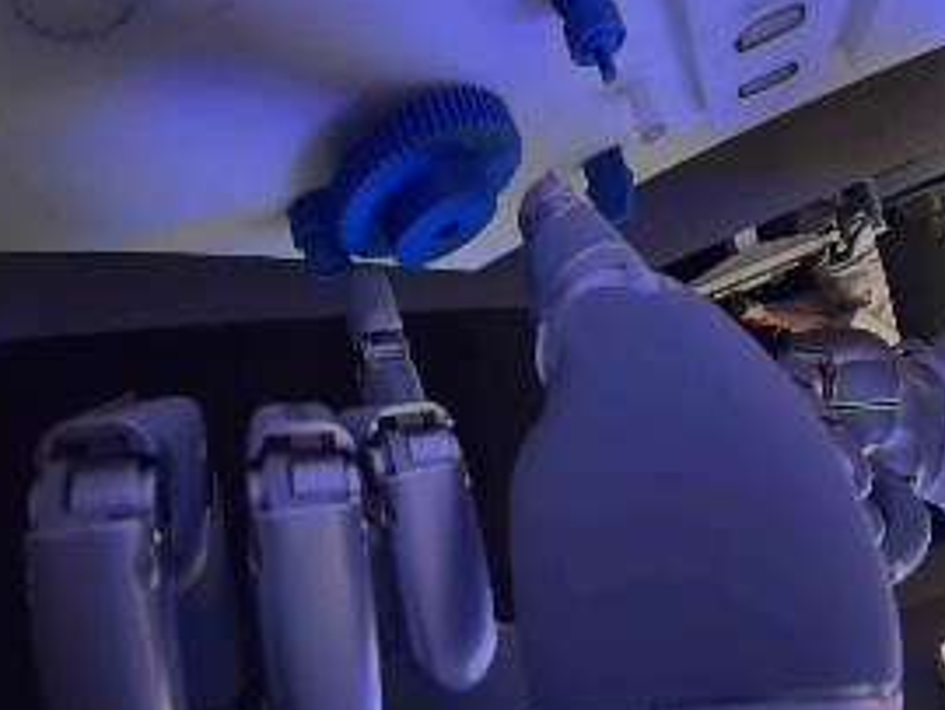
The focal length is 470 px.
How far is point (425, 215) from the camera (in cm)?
12.3
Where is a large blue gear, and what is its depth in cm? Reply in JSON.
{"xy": [418, 183], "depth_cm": 12.3}
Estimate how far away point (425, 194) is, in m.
0.123
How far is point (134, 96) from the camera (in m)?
0.074
